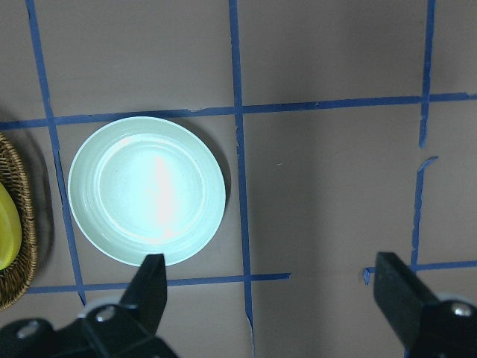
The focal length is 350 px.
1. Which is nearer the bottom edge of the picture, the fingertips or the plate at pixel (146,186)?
The fingertips.
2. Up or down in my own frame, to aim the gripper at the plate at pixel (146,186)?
Down.
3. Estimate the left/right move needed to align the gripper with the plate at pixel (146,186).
Left 14.7 cm.
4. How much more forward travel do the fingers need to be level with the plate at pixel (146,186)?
Approximately 29.4 cm.
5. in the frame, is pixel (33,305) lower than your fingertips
Yes.
